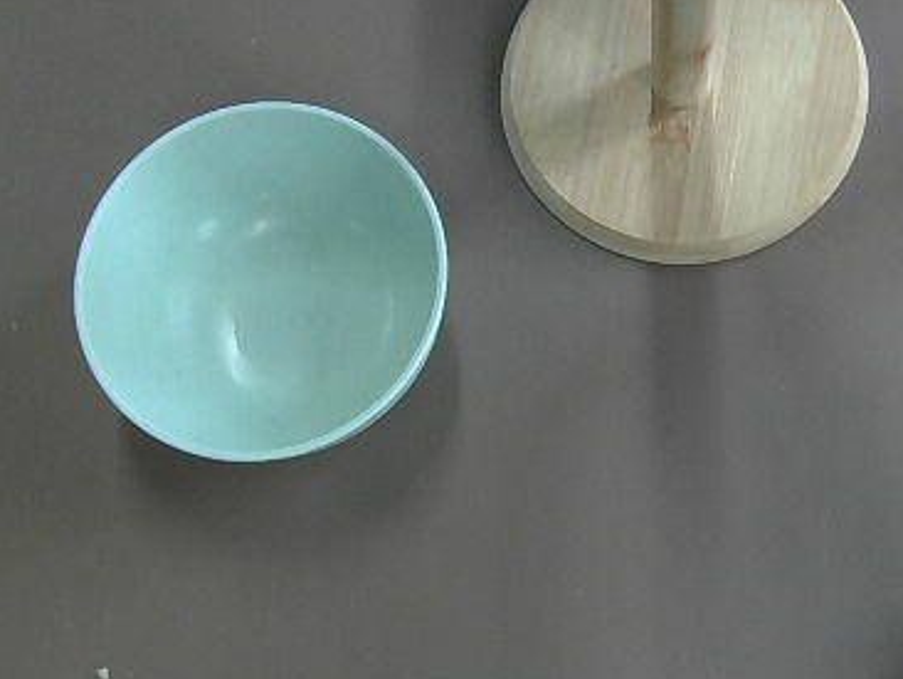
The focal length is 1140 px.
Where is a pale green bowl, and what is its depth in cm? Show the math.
Pixel: (260, 260)
Endpoints: (75, 281), (445, 281)
Size in the image = 445 - 75 = 370 px
Actual size ≈ 13.3 cm
Depth = focal length × actual size / size in the image = 1140 × 13.3 / 370 = 41.0 cm
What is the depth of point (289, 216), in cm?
45.0
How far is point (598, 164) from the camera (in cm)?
46.0
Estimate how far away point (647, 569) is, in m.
0.437
